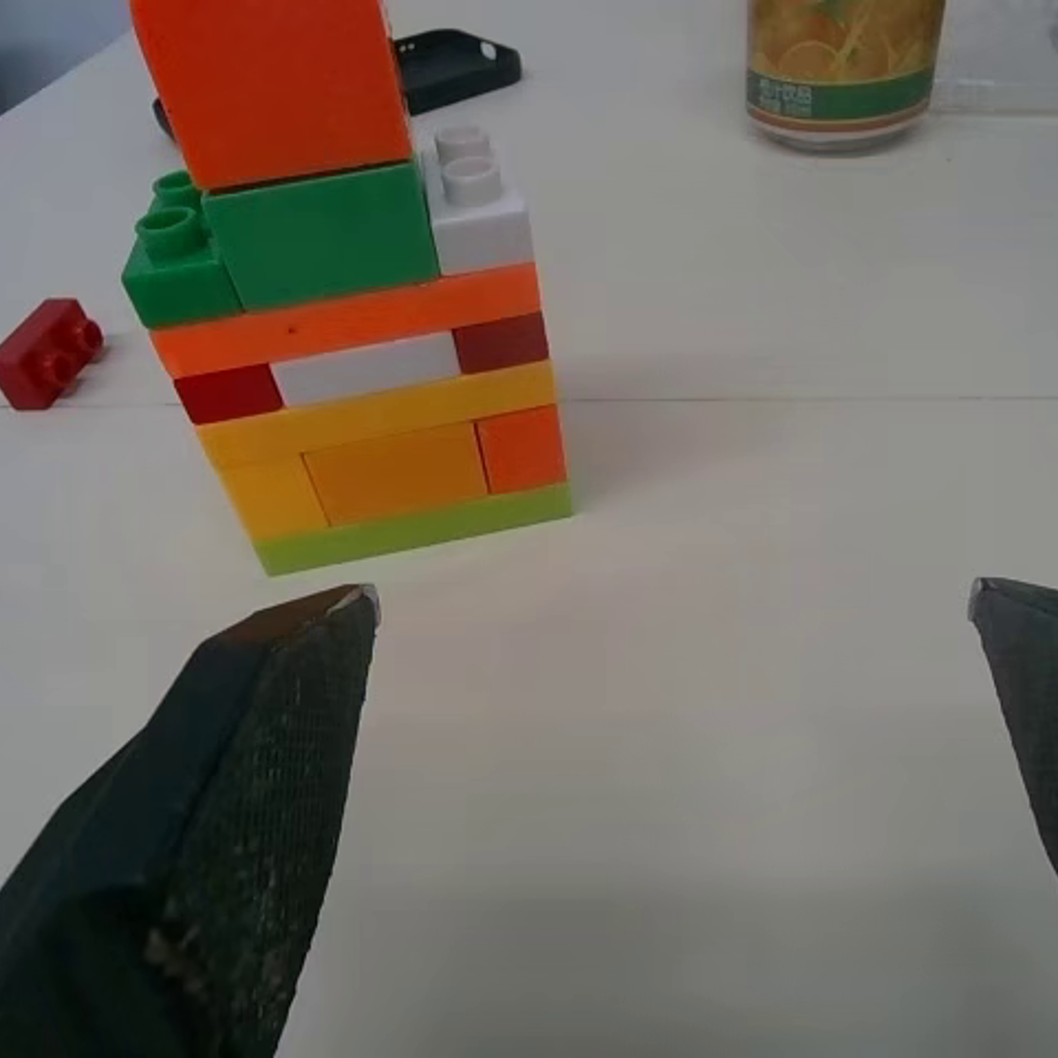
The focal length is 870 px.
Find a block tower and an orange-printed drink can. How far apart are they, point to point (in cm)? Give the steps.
Block tower: pixel (329, 281), depth ~ 15.5 cm
Orange-printed drink can: pixel (838, 67), depth ~ 29.5 cm
Gap in the image plane ~ 17.2 cm
Depth gap = 29.5 - 15.5 = 14.0 cm
Total distance = sqrt(gap in the image plane**2 + depth gap**2) = sqrt(17.2**2 + 14.0**2) = 22.2 cm
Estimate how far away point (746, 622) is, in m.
0.169
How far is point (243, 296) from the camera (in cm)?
15.4
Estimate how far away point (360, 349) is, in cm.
16.4
